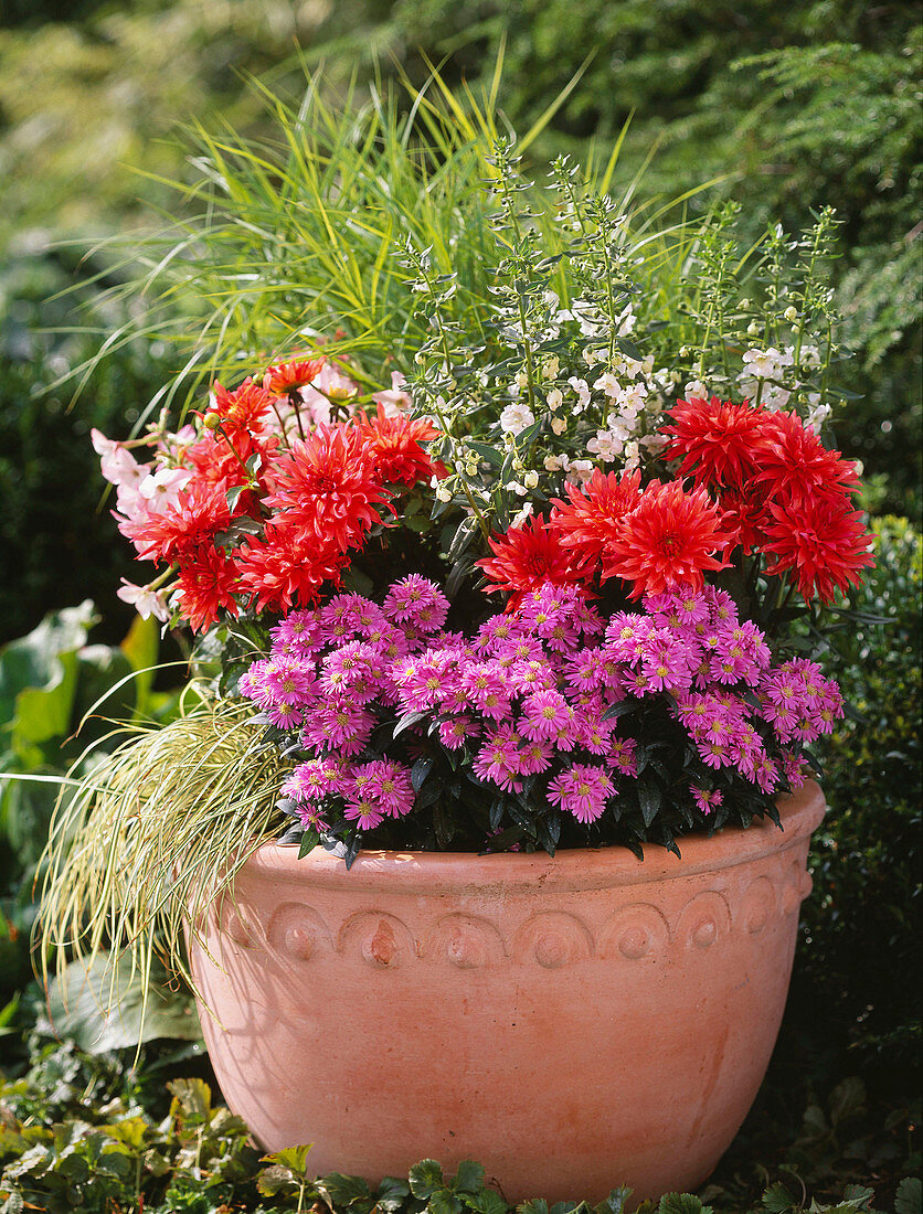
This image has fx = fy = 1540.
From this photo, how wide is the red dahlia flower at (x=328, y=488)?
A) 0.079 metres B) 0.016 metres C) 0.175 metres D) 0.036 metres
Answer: A
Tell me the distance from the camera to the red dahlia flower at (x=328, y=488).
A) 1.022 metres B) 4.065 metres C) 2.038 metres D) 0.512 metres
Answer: A
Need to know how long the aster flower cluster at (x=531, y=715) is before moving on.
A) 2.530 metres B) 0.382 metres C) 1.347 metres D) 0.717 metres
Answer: B
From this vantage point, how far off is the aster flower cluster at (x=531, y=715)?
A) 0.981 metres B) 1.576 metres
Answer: A
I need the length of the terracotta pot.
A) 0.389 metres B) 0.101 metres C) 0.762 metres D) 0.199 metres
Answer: A
